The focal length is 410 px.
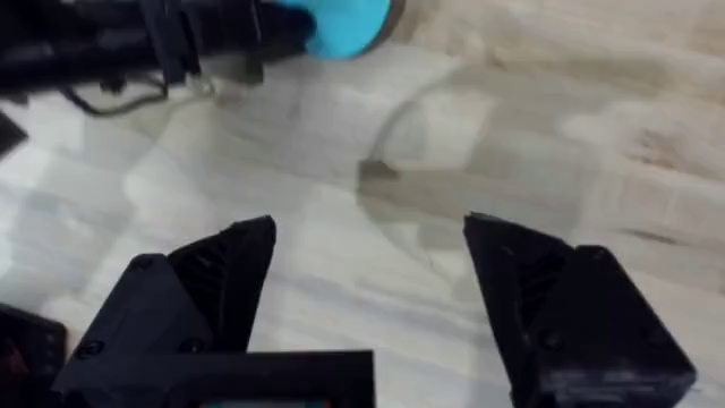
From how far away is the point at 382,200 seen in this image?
38.8 centimetres

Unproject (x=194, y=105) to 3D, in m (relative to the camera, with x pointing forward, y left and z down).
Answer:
(0.397, 0.166, -0.089)

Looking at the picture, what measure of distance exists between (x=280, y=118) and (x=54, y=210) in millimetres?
278

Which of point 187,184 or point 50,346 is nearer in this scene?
point 187,184

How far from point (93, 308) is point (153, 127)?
0.23m

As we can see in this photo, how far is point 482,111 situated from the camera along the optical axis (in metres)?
0.36

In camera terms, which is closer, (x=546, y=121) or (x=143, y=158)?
(x=546, y=121)

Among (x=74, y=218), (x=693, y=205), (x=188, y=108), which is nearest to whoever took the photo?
(x=693, y=205)

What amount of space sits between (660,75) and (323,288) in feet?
1.14

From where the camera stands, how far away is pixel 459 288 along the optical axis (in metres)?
0.39

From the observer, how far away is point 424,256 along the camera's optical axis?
0.39 m

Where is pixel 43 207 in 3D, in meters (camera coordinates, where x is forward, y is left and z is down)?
(0.449, 0.351, 0.011)

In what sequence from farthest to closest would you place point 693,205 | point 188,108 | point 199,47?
point 188,108 → point 693,205 → point 199,47

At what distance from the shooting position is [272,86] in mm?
381

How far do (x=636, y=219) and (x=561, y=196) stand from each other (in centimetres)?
6.5

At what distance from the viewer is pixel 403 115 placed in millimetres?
368

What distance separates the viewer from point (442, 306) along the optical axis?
39.9 centimetres

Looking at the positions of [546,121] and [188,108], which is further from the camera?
[188,108]

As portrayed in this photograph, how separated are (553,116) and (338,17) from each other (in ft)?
0.65

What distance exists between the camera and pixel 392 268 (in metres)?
0.40

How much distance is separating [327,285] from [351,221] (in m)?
0.07

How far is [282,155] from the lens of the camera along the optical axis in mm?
394

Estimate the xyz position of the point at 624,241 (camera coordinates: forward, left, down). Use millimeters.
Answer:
(360, -224, 38)
